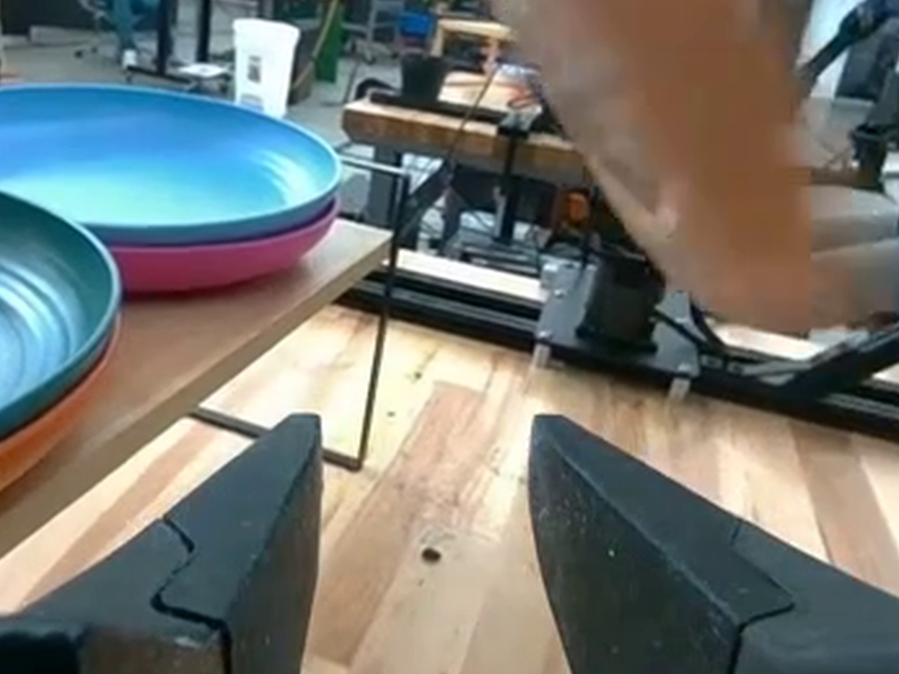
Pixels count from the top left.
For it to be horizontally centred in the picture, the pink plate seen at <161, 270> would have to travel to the right.
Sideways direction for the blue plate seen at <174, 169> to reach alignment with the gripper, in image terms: right.
